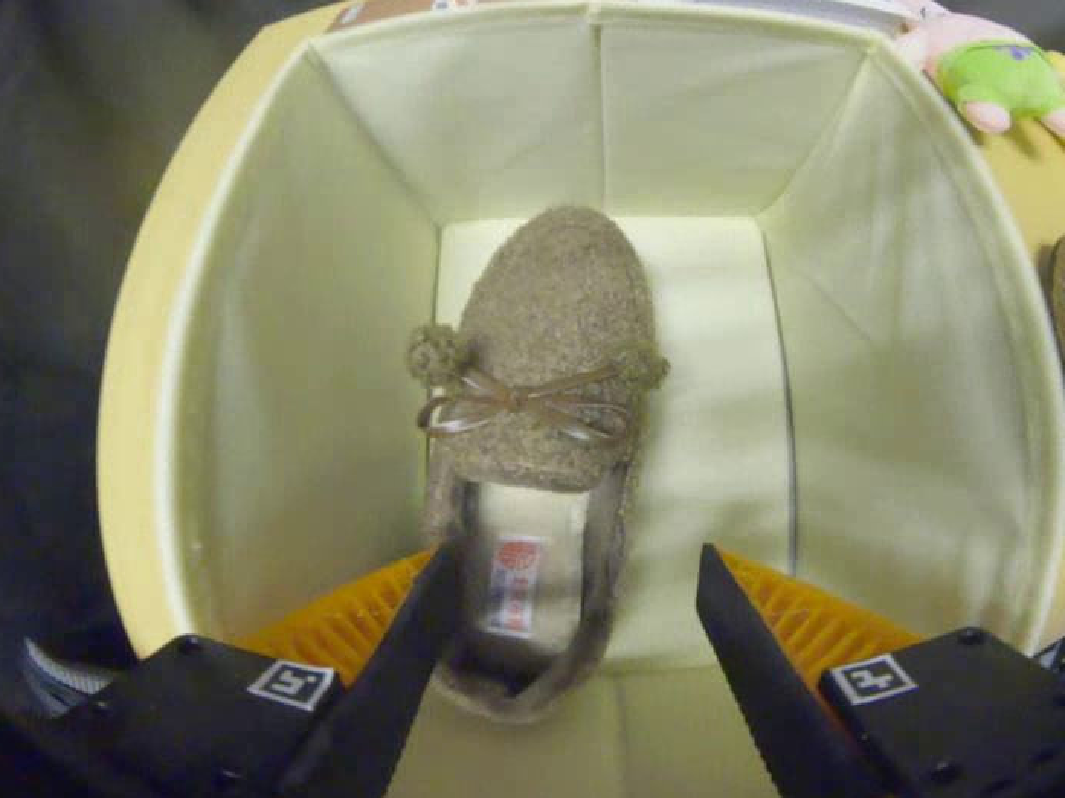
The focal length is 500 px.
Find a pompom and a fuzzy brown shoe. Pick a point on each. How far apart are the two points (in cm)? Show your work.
Pompom: at (437, 347), depth ~ 15.4 cm
Fuzzy brown shoe: at (546, 370), depth ~ 16.4 cm
Offset in the image plane ~ 3.5 cm
Depth offset = 16.4 - 15.4 = 1.0 cm
Distance = sqrt(offset in the image plane**2 + depth offset**2) = sqrt(3.5**2 + 1.0**2) = 3.6 cm
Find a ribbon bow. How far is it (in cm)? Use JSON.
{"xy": [485, 400], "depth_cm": 15.9}
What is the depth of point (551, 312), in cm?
17.6
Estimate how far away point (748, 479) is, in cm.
22.0
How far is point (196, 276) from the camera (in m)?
0.087
